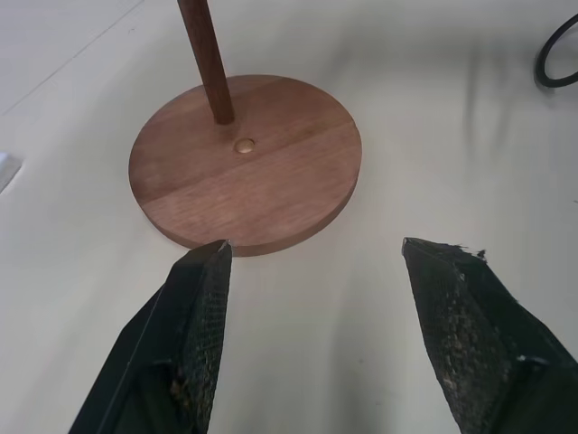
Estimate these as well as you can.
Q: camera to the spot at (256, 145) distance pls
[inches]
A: 8.6 inches
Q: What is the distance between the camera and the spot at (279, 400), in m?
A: 0.152 meters
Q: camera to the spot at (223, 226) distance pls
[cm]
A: 19.0 centimeters
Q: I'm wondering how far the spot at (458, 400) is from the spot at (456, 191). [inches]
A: 6.4 inches
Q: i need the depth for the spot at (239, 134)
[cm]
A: 22.5 centimeters
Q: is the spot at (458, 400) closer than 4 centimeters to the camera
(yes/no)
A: No
